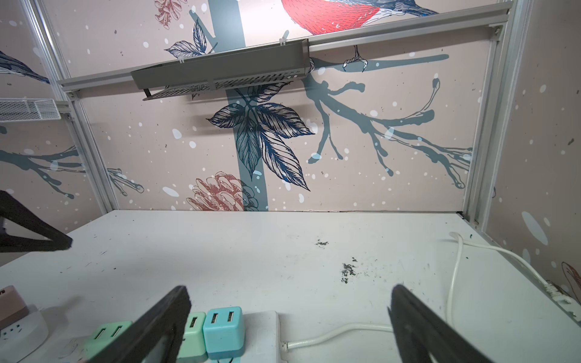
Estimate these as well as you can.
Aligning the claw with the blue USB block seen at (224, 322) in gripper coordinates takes 7.0cm left and 14.6cm down.
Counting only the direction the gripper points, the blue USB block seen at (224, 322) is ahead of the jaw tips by 7.3cm.
